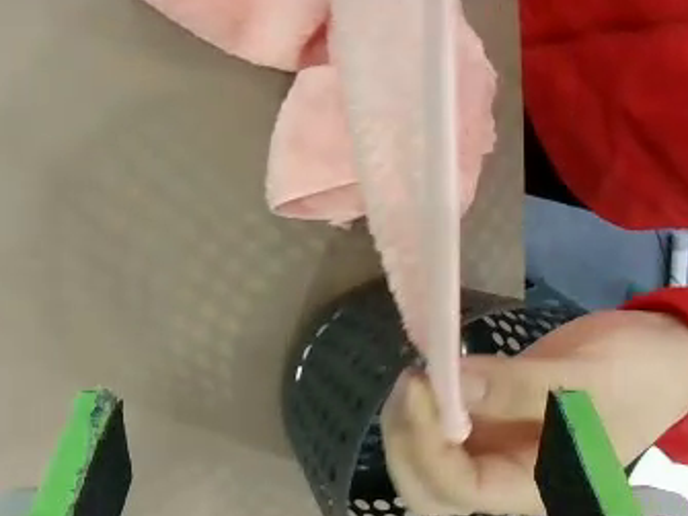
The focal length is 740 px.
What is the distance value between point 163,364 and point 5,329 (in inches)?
5.11

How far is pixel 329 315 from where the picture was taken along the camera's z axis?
2.001 ft

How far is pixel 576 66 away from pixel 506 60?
0.07m

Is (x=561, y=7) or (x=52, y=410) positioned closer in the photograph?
(x=52, y=410)

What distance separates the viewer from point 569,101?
0.67 m

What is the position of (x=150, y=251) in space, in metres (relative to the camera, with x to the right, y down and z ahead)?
(-0.149, -0.004, 0.561)

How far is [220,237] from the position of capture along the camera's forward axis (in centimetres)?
58.0

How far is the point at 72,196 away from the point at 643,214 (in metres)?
0.53

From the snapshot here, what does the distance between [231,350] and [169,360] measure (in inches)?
2.03

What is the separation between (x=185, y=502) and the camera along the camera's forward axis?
61.7 cm

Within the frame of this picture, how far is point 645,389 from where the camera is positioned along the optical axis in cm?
31.8

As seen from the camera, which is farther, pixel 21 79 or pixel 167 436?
pixel 167 436

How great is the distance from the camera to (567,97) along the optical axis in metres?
0.67

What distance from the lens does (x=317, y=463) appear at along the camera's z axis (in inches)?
19.71

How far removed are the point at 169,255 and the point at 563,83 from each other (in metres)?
0.39

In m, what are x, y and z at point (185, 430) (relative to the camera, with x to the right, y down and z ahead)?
(-0.131, 0.146, 0.603)

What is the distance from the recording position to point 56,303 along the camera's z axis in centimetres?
54.0

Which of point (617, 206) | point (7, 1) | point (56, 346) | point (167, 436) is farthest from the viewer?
point (617, 206)

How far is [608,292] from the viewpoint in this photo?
1.97 m

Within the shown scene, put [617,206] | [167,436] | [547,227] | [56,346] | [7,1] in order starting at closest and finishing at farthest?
[7,1]
[56,346]
[167,436]
[617,206]
[547,227]

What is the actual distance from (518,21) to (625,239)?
57.11 inches

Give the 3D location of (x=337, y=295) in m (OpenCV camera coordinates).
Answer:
(-0.005, 0.031, 0.631)
